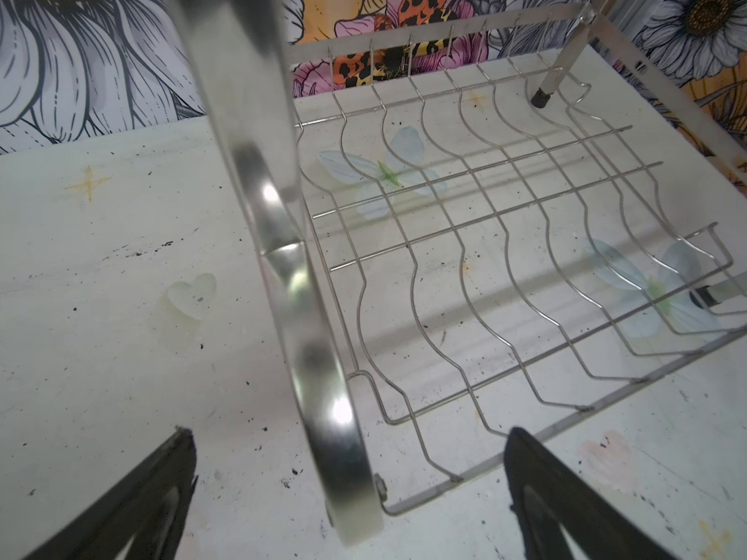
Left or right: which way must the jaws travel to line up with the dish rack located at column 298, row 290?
Left.
